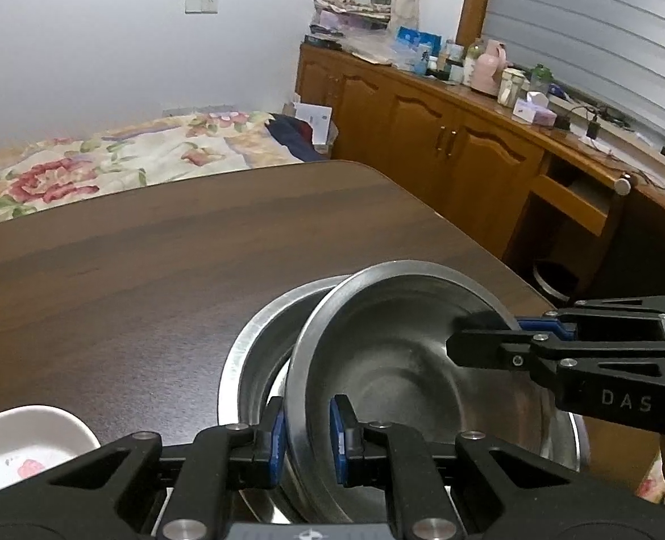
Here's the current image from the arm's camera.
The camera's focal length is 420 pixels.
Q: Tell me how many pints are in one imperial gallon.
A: 8 pints
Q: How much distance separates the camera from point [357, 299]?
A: 17 centimetres
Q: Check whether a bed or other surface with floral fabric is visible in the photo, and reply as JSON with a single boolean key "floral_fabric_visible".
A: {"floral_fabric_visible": true}
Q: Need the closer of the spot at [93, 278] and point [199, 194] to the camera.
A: the spot at [93, 278]
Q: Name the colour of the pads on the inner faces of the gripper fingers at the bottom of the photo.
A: Blue
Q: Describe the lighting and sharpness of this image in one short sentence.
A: The room is evenly lit indoors, and the picture is slightly soft and grainy but clear enough to make out the main objects.
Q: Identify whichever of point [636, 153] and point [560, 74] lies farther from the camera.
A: point [560, 74]
